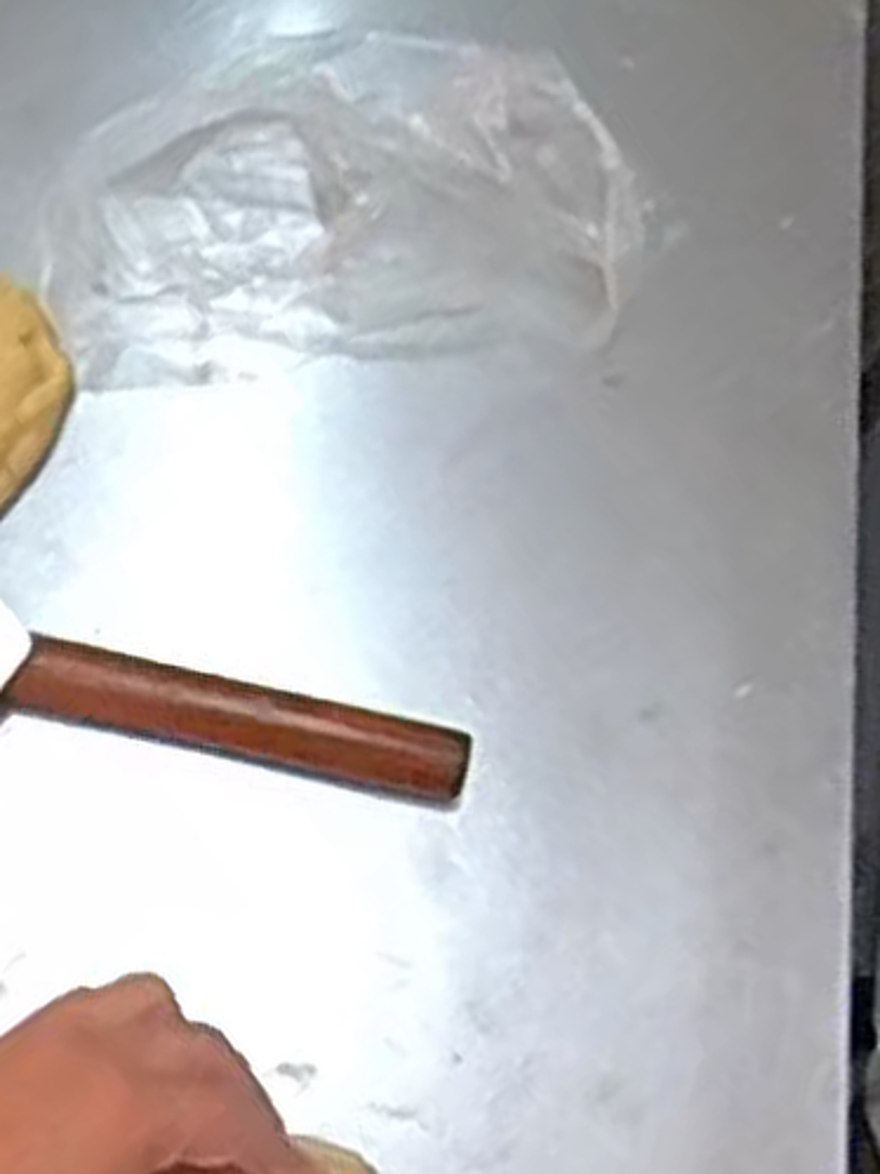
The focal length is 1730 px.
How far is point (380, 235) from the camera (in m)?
0.669
